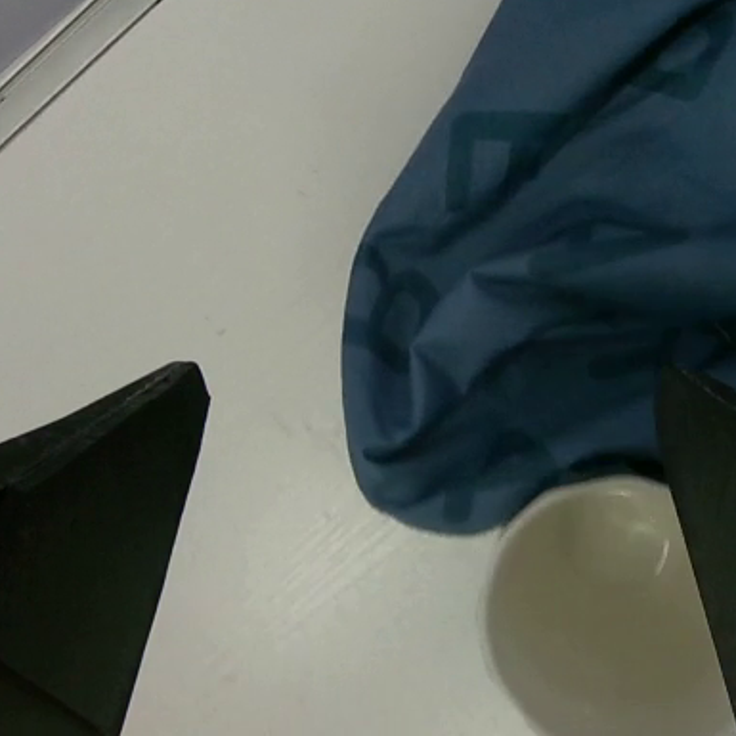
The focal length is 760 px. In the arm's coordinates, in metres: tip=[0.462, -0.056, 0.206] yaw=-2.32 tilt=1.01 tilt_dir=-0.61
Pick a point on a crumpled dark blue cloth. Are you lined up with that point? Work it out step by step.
Crumpled dark blue cloth: pixel (683, 239)
Where the gripper would land, going straight down: (515, 382)
Gap right in the picture ≈ 0.066 m
Gap up in the picture ≈ 0.053 m
Picture right, in the arm's axes = (cos(yaw), sin(yaw)) = (cos(-2.32), sin(-2.32)) = (-0.681, -0.732)
Picture up, in the arm's axes = (-sin(yaw), cos(yaw)) = (0.732, -0.681)
Move = gap right × picture right + gap up × picture up = 0.066 × (-0.681, -0.732) + 0.053 × (0.732, -0.681) = (-0.006, -0.084) m
Target = tip + move = (0.462, -0.056) + (-0.006, -0.084) = (0.456, -0.140) m
Length of the move = √((-0.006)² + (-0.084)²) = 0.084 m
Lined up (within 0.02 m)? 0.084 ≥ 0.02, so no
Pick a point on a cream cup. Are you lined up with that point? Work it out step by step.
Cream cup: pixel (605, 584)
Where the gripper would land, going straight down: (515, 382)
Gap right in the picture ≈ 0.032 m
Gap up in the picture ≈ -0.061 m
Picture right, in the arm's axes = (cos(yaw), sin(yaw)) = (cos(-2.32), sin(-2.32)) = (-0.681, -0.732)
Picture up, in the arm's axes = (-sin(yaw), cos(yaw)) = (0.732, -0.681)
Move = gap right × picture right + gap up × picture up = 0.032 × (-0.681, -0.732) + (-0.061) × (0.732, -0.681) = (-0.066, 0.018) m
Target = tip + move = (0.462, -0.056) + (-0.066, 0.018) = (0.396, -0.038) m
Length of the move = √((-0.066)² + 0.018²) = 0.068 m
Lined up (within 0.02 m)? 0.068 ≥ 0.02, so no
